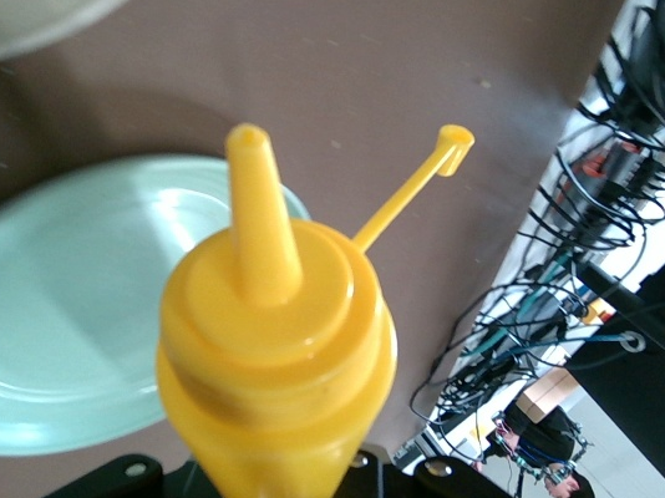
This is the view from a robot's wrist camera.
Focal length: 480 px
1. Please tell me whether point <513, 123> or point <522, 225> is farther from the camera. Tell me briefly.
Point <522, 225> is the farther one.
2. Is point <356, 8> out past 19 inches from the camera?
No.
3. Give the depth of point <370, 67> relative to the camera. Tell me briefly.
I'd say 10.4 inches.
